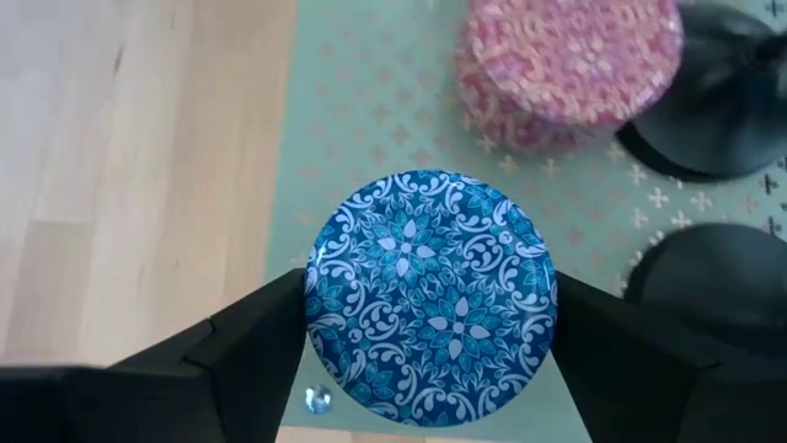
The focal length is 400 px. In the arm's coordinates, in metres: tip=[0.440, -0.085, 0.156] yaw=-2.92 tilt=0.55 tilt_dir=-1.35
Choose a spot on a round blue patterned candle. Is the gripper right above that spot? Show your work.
Round blue patterned candle: pixel (433, 284)
Going straight down, the gripper lands at: (429, 286)
Offset right in the image ≈ -0.001 m
Offset up in the image ≈ 0.000 m
Image right, in the arm's axes = (cos(yaw), sin(yaw)) = (cos(-2.92), sin(-2.92)) = (-0.976, -0.220)
Image up, in the arm's axes = (-sin(yaw), cos(yaw)) = (0.220, -0.976)
Move = offset right × image right + offset up × image up = -0.001 × (-0.976, -0.220) + 0.000 × (0.220, -0.976) = (0.001, 0.000) m
New position = tip + move = (0.440, -0.085) + (0.001, 0.000) = (0.441, -0.085) m
Distance to move = √(0.001² + 0.000²) = 0.001 m
Lined up (within 0.02 m)? 0.001 < 0.02, so yes
